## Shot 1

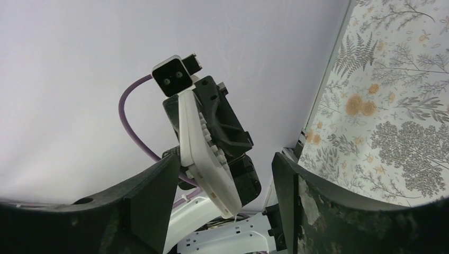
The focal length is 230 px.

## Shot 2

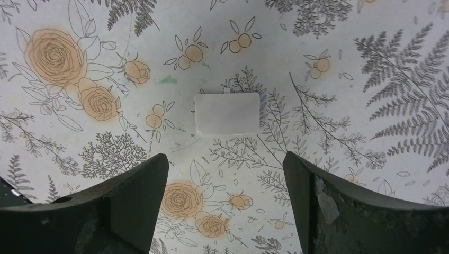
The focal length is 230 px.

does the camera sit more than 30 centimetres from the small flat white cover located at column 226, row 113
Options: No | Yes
No
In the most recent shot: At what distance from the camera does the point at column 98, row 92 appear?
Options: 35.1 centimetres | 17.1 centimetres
17.1 centimetres
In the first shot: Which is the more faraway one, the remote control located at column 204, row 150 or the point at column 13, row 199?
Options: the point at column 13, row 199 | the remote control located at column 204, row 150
the point at column 13, row 199
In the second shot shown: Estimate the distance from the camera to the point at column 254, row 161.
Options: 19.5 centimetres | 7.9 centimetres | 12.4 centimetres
19.5 centimetres
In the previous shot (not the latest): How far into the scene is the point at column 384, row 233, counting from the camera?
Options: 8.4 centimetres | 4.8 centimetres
4.8 centimetres
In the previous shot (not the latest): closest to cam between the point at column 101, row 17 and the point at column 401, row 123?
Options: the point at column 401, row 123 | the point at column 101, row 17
the point at column 401, row 123
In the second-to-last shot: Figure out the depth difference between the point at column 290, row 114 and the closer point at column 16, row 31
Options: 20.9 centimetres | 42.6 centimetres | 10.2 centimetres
20.9 centimetres
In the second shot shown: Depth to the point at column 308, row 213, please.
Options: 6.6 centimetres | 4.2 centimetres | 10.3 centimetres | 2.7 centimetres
10.3 centimetres
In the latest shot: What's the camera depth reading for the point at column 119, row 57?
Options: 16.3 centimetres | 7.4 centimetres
16.3 centimetres
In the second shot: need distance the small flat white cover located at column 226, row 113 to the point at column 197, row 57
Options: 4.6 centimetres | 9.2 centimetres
4.6 centimetres
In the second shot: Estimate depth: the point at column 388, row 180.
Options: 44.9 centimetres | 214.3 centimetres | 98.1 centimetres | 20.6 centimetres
20.6 centimetres
